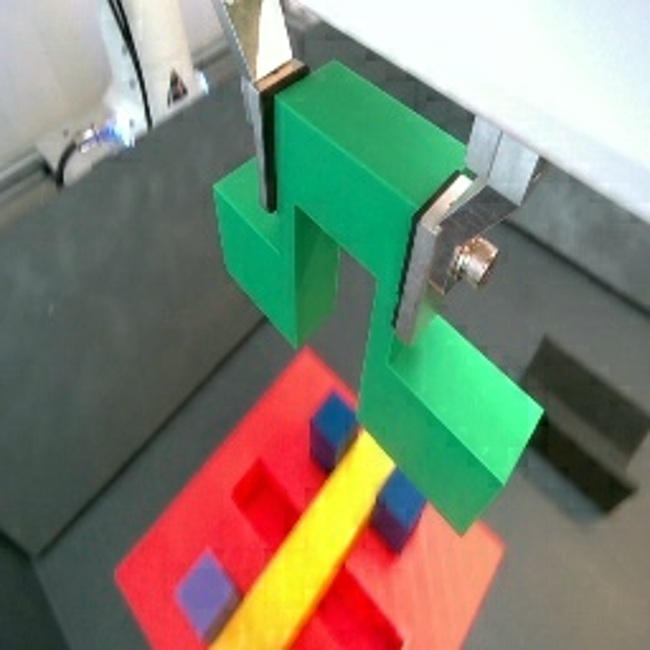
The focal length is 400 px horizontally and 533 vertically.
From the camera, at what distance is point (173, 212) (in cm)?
44.0

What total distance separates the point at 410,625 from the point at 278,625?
0.338ft

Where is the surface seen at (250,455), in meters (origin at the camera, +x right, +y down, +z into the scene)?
(-0.062, 0.089, 0.368)

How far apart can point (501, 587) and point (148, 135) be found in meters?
0.49

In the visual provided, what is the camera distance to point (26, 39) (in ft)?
2.24

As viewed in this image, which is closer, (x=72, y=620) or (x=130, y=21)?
(x=72, y=620)

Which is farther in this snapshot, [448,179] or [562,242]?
[562,242]

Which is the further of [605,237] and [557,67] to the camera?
[605,237]

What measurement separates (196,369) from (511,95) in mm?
434

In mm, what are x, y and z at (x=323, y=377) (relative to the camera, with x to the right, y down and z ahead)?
(6, 38, 408)

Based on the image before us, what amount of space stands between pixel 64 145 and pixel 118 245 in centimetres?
40.1

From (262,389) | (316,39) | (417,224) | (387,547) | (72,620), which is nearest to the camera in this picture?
(417,224)

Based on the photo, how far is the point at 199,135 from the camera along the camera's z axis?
45.4 cm

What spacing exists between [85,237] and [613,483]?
53.8cm

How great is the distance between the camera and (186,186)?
44.8 centimetres

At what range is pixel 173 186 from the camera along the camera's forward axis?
440 mm

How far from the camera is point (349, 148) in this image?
131 millimetres

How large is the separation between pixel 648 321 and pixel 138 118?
2.342ft

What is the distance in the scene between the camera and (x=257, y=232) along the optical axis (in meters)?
0.20

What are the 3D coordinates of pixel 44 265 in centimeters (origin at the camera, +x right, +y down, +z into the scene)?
(-25.9, -4.5, 37.4)

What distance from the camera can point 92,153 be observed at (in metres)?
0.64

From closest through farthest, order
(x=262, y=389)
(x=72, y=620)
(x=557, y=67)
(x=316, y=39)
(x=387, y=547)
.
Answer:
(x=557, y=67) < (x=387, y=547) < (x=72, y=620) < (x=262, y=389) < (x=316, y=39)

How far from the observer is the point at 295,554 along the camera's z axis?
0.993 feet
